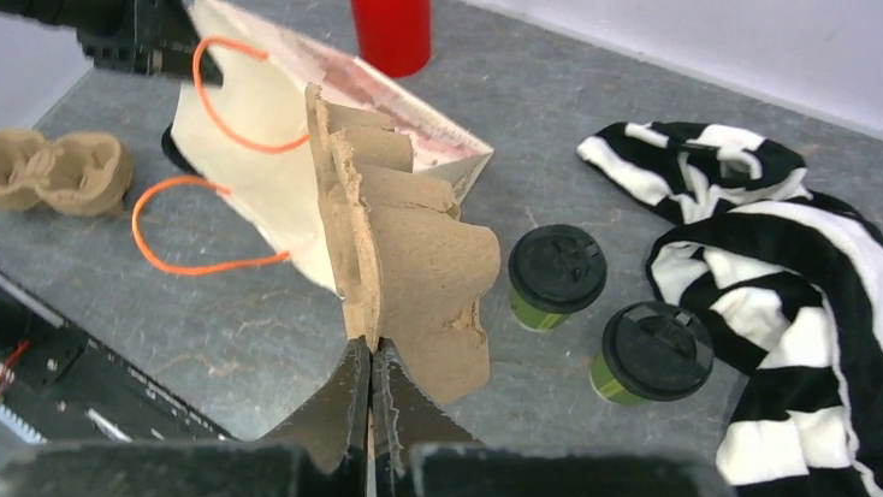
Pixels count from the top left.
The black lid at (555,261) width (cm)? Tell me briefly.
Roughly 8.6 centimeters.
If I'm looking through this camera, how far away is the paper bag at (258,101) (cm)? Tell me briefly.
I'd say 41.7 centimeters.
